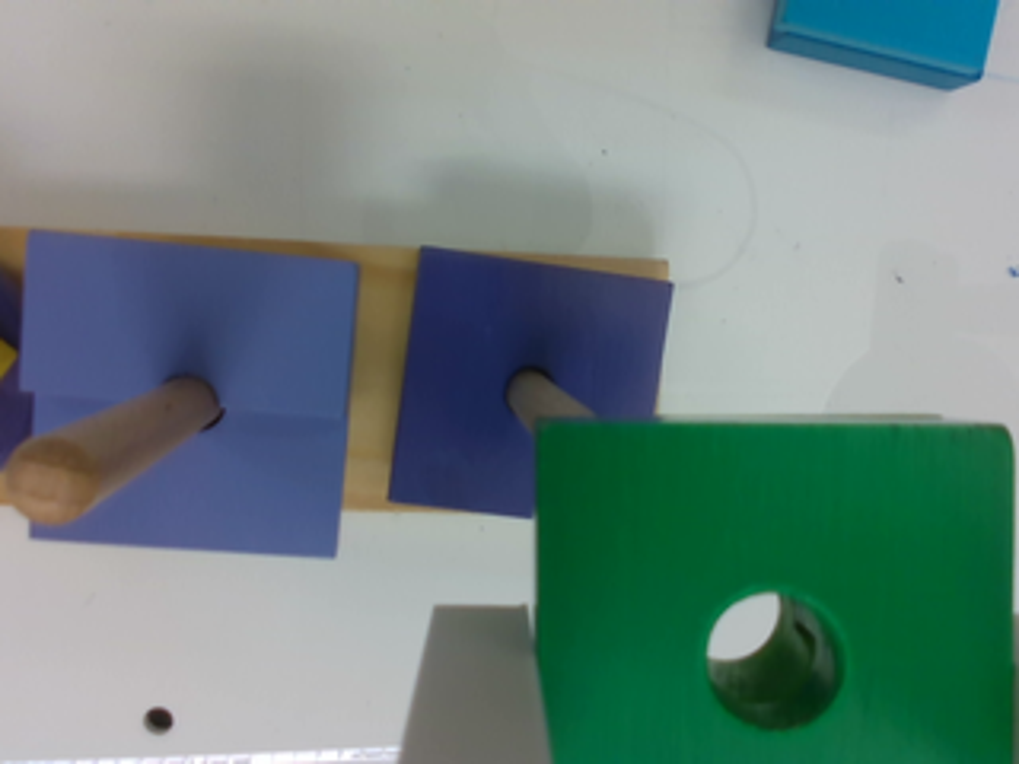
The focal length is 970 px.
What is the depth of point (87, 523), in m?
0.25
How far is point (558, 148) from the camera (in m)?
0.33
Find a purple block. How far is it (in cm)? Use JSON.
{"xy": [495, 316], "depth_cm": 29.5}
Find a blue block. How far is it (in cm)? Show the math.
Position in the image: (931, 42)
Edges: (772, 44), (988, 44)
Span in pixels = 988 - 772 = 216 px
Real span ≈ 6.8 cm
Distance = focal length × real span / span in pixels = 970 × 6.8 / 216 = 30.5 cm
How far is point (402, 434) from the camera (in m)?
0.30
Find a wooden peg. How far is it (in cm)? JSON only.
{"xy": [68, 469], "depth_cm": 14.6}
